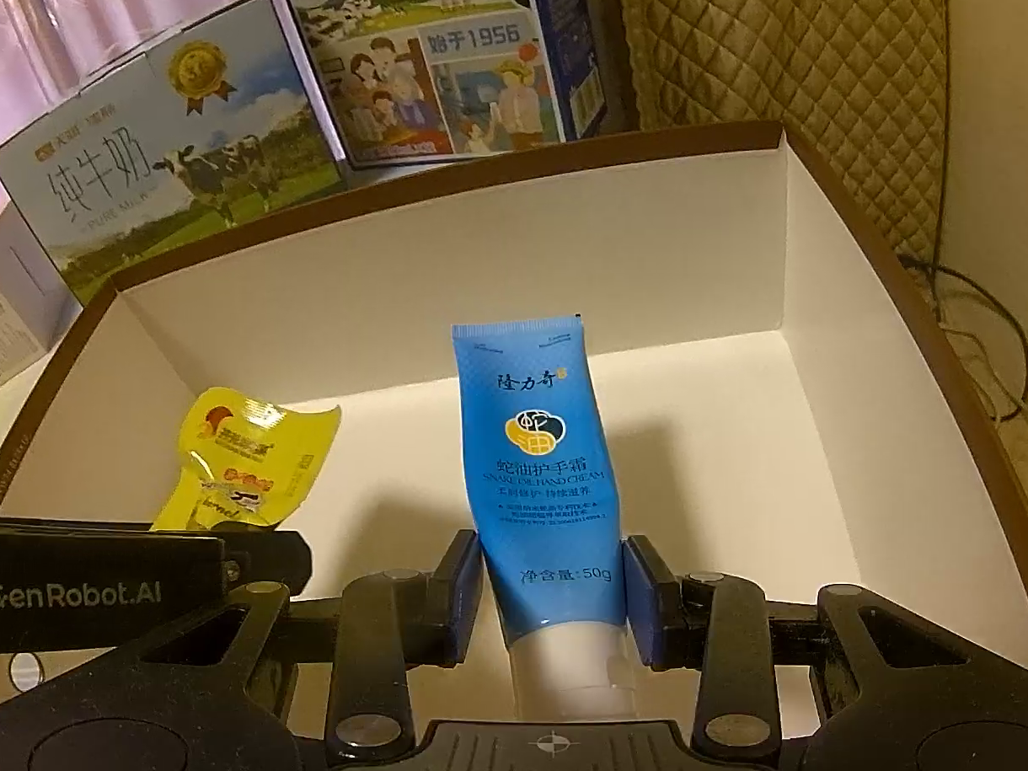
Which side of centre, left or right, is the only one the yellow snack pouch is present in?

left

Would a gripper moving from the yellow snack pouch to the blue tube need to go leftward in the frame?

no

